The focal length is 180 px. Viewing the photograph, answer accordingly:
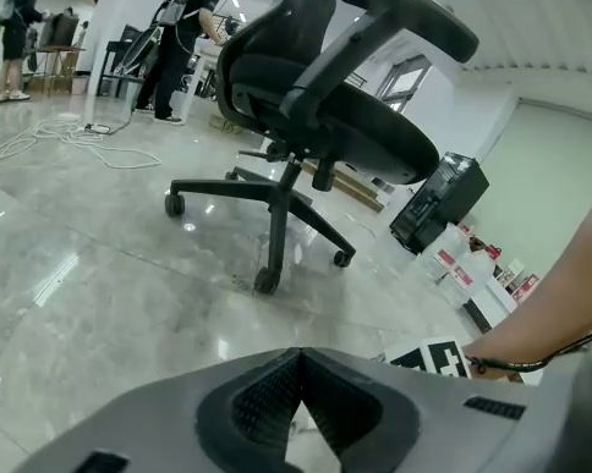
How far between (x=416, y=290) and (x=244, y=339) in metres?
1.10

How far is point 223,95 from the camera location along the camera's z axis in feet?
1.44

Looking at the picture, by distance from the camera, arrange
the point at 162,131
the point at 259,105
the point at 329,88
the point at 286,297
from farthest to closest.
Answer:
1. the point at 162,131
2. the point at 286,297
3. the point at 259,105
4. the point at 329,88

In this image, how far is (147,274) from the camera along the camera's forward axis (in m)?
0.33

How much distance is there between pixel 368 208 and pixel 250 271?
244.9cm

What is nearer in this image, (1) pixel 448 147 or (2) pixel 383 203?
(1) pixel 448 147

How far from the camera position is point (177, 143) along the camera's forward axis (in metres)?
1.11

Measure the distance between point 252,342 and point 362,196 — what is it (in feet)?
8.75

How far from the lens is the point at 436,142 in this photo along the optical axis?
2436mm

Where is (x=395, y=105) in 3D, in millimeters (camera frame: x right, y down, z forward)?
(2684, -3678, 4261)

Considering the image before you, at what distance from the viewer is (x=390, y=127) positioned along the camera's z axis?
1.017ft

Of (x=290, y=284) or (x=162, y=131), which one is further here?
(x=162, y=131)

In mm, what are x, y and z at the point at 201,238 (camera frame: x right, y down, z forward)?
(-271, 3, 500)

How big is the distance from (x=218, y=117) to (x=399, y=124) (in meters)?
2.65

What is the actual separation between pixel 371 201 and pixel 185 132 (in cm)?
247.7

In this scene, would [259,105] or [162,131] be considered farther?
[162,131]

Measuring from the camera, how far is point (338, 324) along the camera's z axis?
47.3 cm

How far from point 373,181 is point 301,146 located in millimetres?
3425

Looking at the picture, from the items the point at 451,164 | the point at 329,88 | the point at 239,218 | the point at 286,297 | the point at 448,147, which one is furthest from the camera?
the point at 448,147

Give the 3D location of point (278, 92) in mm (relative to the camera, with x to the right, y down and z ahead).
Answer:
(-35, -283, 319)

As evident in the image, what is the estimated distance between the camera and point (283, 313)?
42.2 centimetres

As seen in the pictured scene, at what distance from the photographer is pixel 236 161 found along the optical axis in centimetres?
132.0

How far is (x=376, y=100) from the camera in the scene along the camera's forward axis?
0.968 ft
